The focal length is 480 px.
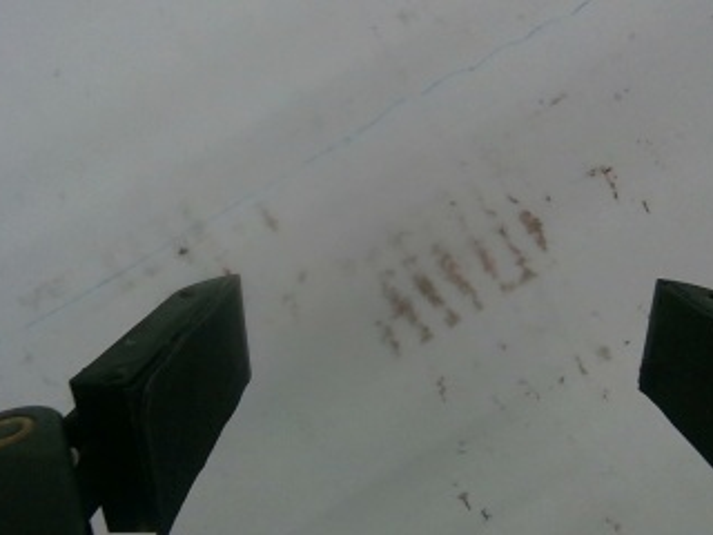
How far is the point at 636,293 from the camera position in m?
0.17

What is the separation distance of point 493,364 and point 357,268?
0.06 metres

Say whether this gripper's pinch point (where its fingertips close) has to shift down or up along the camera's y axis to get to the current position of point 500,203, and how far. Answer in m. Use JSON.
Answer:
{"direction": "up", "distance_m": 0.030}

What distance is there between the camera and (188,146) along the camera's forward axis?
17.0cm

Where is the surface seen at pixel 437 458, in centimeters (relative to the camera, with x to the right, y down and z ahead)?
(3.0, 7.1, 17.7)

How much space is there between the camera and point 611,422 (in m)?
0.18

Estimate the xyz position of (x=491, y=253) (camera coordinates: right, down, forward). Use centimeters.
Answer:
(4.9, -0.5, 17.2)

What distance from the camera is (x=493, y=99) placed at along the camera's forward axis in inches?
6.67

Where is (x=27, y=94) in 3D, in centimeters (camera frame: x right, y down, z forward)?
(-10.9, -5.8, 16.9)

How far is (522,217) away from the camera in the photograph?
0.17m

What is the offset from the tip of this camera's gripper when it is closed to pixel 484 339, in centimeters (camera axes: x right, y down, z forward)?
(2.8, 2.0, 6.3)

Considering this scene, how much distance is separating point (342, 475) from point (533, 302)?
9.5 centimetres

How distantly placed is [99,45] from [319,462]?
163 millimetres

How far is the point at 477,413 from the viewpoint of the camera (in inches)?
6.92

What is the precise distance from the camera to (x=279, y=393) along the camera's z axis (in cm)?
17.5

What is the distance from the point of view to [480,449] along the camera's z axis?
0.579 feet

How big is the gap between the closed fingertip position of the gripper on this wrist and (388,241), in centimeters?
6.3

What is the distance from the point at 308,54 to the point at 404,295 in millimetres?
91

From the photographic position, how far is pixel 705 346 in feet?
0.25

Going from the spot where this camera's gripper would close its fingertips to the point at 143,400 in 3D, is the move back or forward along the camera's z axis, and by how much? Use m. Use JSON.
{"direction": "back", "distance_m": 0.046}

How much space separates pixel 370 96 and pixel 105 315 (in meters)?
0.12

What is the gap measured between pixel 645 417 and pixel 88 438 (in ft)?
0.61
